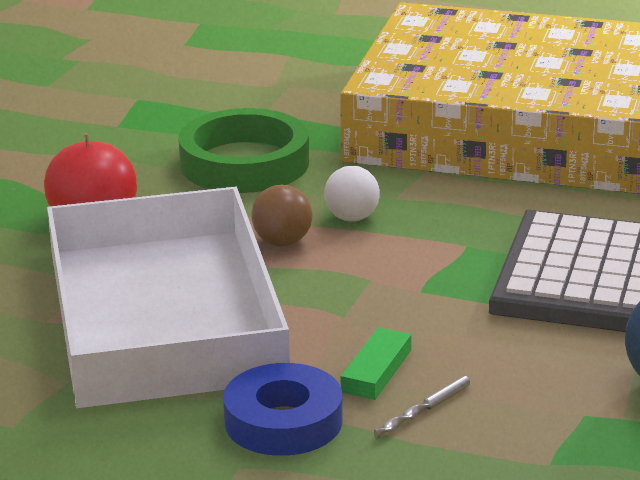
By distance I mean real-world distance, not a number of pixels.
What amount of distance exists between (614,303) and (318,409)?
0.23 m

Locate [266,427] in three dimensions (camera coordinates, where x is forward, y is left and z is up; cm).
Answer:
(105.5, 3.1, -10.8)

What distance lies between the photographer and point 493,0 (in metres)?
1.69

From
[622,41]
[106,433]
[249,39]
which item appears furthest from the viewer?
[249,39]

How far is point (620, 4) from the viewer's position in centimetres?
167.9

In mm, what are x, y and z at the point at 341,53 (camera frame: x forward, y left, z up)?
(1589, -19, 162)

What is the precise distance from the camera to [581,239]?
4.125 ft

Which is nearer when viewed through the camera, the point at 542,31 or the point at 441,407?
the point at 441,407

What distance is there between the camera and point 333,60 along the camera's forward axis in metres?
1.57

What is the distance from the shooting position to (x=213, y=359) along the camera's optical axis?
111.3 cm

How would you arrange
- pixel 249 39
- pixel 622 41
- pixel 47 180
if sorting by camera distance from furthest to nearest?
pixel 249 39 → pixel 622 41 → pixel 47 180

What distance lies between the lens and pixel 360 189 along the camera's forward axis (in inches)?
50.85

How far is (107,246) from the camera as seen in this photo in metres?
1.28

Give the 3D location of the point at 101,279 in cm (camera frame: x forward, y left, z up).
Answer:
(124.2, 14.8, -2.7)

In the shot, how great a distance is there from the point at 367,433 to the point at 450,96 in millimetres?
365

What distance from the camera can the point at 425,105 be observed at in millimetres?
1359

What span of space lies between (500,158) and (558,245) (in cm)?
13.7

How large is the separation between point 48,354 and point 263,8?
0.61 m

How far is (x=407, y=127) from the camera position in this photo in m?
1.37

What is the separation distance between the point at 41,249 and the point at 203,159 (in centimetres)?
14.5

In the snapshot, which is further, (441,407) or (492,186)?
(492,186)

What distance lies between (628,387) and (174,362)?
0.28 m

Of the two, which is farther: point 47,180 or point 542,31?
point 542,31
